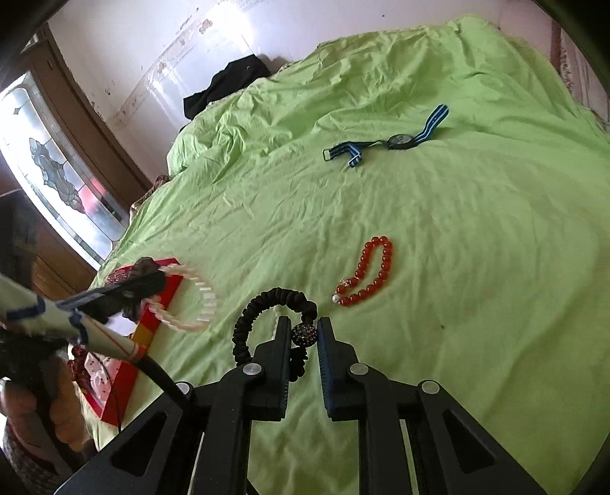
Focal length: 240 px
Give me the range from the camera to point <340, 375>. It's 2.9 inches away.
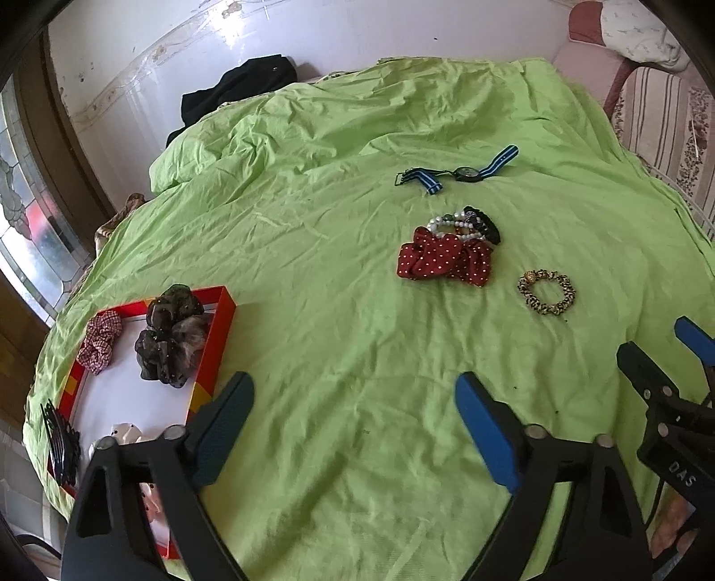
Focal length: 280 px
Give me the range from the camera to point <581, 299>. It's 8.0 inches away.
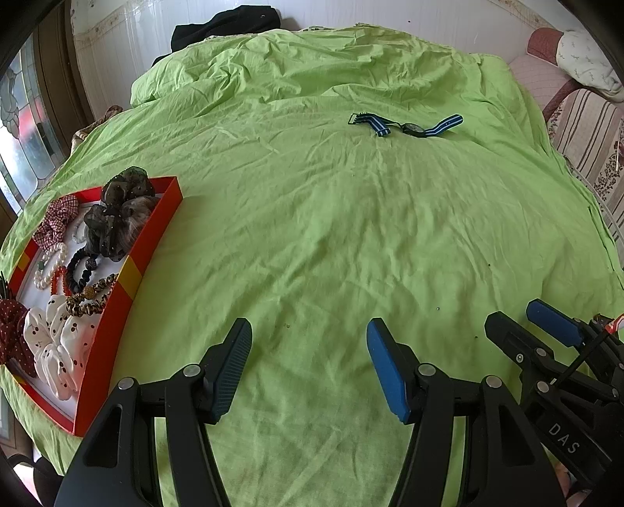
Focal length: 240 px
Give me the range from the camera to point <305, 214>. It's 8.6 inches away.
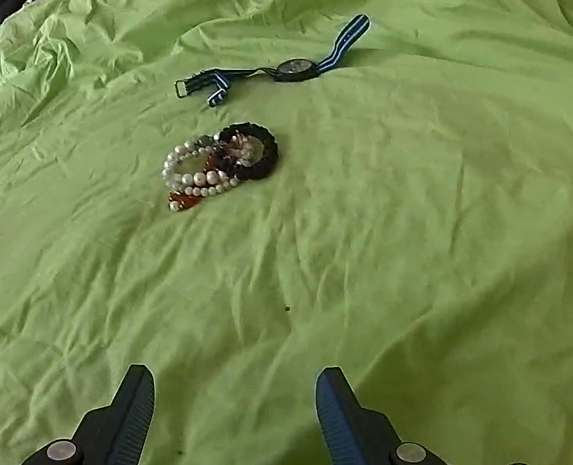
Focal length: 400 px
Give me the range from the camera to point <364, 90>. It's 12.9 inches away.
